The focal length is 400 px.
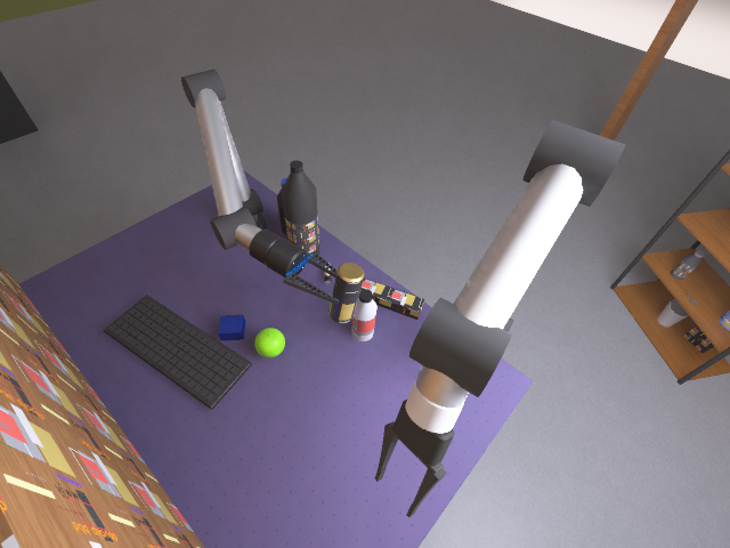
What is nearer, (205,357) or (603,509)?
(205,357)

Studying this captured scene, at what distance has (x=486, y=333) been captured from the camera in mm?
466

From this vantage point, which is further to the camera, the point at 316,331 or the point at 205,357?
the point at 316,331

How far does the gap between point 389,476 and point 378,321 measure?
0.372 m

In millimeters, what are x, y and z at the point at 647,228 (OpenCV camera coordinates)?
(1614, -258, 2307)

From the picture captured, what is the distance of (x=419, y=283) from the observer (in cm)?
197.2

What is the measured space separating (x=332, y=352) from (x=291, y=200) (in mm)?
386

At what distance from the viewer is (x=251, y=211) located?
1.152 metres

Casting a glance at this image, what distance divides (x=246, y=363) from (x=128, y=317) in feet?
1.095

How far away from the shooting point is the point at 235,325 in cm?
98.7

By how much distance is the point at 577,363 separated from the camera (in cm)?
174.2

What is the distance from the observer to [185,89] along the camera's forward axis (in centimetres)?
98.1

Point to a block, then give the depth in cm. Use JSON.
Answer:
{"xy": [232, 328], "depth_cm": 98.3}

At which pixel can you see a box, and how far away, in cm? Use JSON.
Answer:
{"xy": [394, 298], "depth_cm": 106.1}

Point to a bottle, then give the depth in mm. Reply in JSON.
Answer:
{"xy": [364, 316], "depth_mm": 931}

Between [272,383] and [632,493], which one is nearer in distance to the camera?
[272,383]

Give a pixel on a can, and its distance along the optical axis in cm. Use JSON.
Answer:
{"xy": [346, 292], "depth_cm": 77.8}

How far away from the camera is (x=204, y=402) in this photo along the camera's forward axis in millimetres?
888

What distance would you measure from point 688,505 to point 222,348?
166.4cm

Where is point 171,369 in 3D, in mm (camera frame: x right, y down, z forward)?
(-445, 219, 929)

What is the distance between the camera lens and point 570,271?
6.806ft
